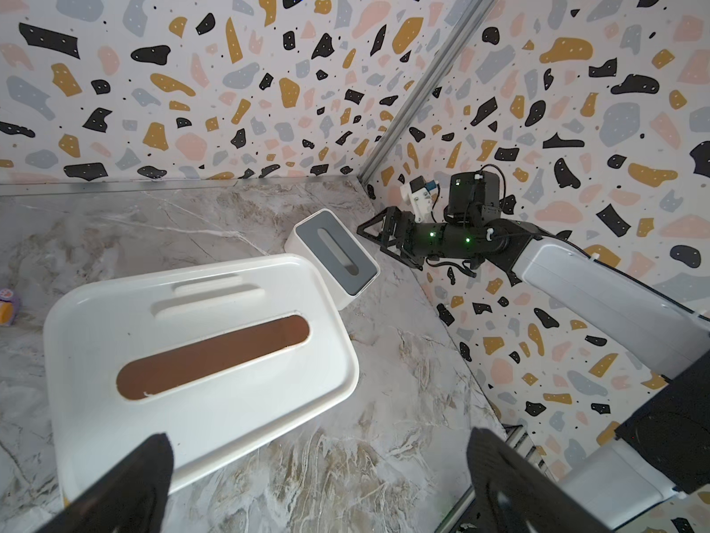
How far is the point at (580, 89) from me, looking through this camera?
56.1 centimetres
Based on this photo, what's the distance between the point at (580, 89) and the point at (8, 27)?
79.3 centimetres
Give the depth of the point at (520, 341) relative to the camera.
69.6 centimetres
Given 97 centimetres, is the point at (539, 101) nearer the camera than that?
yes
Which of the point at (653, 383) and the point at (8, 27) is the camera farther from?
the point at (653, 383)
